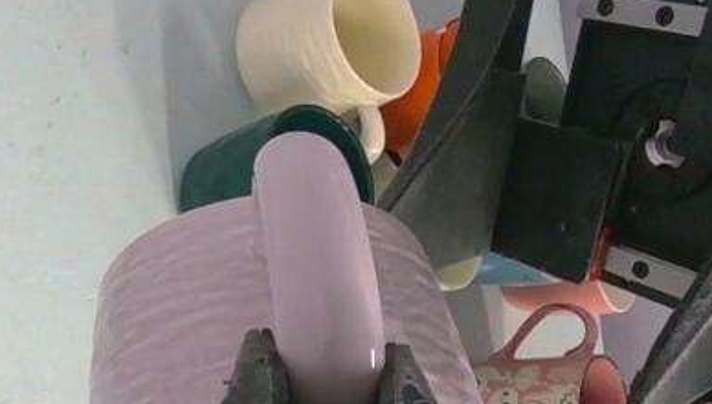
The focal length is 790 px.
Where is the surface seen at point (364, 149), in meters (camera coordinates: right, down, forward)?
(0.005, -0.033, 0.510)

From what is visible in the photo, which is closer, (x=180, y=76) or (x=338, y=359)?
(x=338, y=359)

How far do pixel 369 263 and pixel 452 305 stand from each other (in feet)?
1.797

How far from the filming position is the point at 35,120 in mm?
421

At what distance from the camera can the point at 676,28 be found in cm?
24.0

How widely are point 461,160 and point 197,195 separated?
25.0cm

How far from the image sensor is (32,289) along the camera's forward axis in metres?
0.400

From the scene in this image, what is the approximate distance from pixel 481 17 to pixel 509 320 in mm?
508

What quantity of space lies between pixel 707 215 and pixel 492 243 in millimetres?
70

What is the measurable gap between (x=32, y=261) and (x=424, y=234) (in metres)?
0.247

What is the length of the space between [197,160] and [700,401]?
348 millimetres

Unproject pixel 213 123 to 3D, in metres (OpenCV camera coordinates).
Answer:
(-0.091, -0.049, 0.510)

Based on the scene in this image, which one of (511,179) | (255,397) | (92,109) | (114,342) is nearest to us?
(255,397)

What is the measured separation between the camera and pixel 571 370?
58.6 centimetres

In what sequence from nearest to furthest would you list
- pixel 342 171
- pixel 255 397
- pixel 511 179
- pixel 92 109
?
1. pixel 255 397
2. pixel 342 171
3. pixel 511 179
4. pixel 92 109

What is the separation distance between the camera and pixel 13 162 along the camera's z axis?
407 millimetres

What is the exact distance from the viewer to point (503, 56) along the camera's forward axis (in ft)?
0.831

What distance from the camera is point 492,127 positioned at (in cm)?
25.8

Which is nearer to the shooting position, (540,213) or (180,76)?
(540,213)

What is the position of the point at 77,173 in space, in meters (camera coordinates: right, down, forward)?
(-0.152, -0.015, 0.433)

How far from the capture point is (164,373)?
0.491 ft

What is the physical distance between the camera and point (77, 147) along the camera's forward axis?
17.16 inches

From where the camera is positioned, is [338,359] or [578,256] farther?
[578,256]
